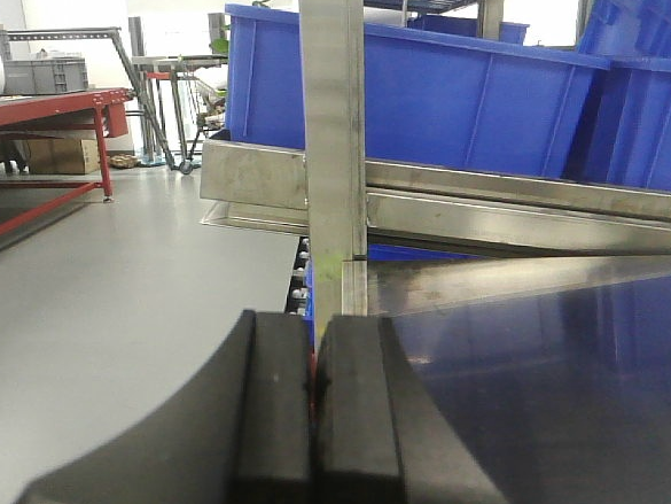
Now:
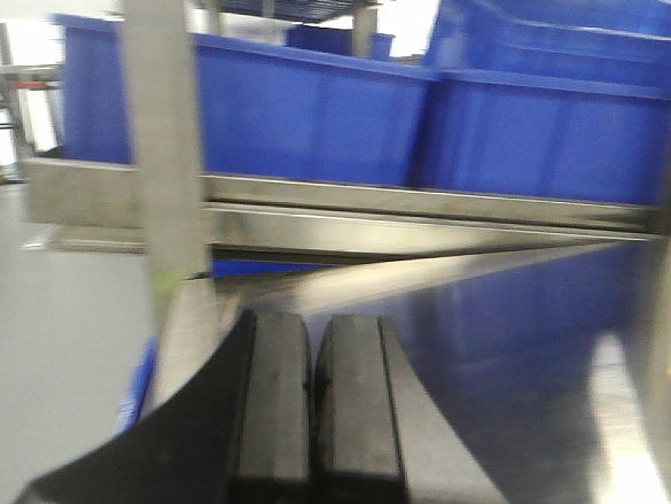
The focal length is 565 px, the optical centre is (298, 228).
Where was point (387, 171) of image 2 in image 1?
[547, 163]
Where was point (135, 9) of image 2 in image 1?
out of view
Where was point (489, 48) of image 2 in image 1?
[669, 35]
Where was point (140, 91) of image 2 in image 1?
[313, 77]
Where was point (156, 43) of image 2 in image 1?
[333, 30]
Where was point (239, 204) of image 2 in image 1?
[397, 191]
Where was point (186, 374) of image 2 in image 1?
hidden
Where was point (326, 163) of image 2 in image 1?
[481, 153]
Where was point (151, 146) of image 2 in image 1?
[319, 131]
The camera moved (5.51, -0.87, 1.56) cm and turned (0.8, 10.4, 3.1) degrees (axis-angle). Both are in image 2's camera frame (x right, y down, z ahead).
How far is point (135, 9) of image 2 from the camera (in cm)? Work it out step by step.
In image 1: out of view, so can't triangulate
Depth ≈ 51.2 cm
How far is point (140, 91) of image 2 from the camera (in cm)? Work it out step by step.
In image 1: (313, 77)
Lens distortion: small
With the camera's turn undone = (313, 77) rotated by (-0.8, -10.4, -3.1) degrees = (202, 86)
Disparity in x = 202 - 140 = 62 px
Pixels from centre = 202 - 298 = -96 px
Depth = (focal length · move right - pixels from centre · move ahead) / disparity = (565 · 5.51 - (-96) · 1.56) / 62 = (3113.15 - (-149.76)) / 62 = 3262.91 / 62 = 52.6 cm
